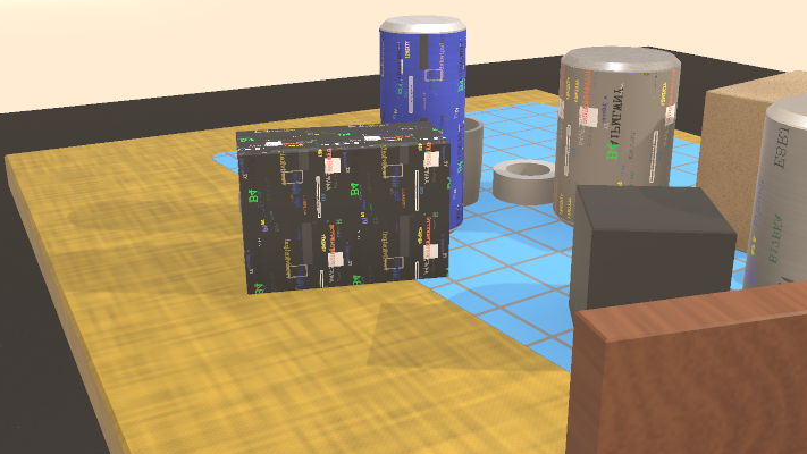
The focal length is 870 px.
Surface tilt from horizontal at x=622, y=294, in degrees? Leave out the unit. 90
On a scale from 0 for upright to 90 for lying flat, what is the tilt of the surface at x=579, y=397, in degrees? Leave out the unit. 0
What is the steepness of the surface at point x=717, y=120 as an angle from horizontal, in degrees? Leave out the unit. 90
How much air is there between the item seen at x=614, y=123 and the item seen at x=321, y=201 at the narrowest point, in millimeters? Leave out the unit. 95
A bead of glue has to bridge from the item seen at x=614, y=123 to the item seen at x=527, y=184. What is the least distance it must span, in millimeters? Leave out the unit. 8
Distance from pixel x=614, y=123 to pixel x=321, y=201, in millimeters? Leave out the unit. 190
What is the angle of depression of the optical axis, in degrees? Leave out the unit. 21
